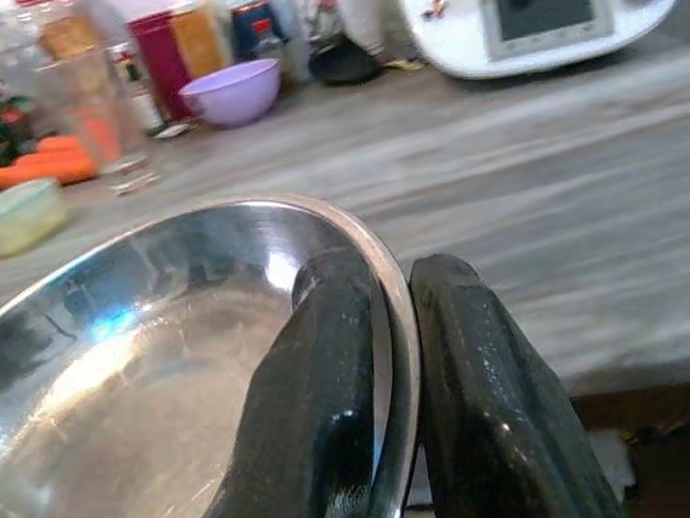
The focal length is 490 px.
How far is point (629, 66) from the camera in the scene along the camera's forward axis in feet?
1.511

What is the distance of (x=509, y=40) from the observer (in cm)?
47.6

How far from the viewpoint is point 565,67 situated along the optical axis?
1.654ft

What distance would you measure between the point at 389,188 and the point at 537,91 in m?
0.207

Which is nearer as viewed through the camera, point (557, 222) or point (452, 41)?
point (557, 222)

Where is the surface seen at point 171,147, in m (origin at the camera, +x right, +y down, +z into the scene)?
(-0.236, -0.152, 0.667)

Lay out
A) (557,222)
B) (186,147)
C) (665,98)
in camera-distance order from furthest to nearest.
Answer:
(186,147)
(665,98)
(557,222)

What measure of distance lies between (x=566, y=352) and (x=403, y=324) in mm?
143

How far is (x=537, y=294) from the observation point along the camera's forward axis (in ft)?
0.770

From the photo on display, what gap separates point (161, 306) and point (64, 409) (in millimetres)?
46

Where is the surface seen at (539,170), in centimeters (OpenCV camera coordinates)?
(13.4, -6.1, 33.6)

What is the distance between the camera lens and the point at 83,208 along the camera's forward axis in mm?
546

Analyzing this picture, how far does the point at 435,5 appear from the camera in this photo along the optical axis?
0.497 m

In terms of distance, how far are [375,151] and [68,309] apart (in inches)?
12.56

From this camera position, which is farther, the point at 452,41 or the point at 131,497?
the point at 452,41

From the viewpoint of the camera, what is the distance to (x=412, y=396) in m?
0.075

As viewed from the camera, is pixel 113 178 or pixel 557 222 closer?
pixel 557 222

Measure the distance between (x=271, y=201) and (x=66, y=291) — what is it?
0.293 ft

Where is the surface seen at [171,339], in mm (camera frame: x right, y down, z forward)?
(-62, 28, 176)

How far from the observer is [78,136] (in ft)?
1.692

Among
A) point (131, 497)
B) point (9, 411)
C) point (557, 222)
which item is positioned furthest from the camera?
point (557, 222)

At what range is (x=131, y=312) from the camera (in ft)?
0.608
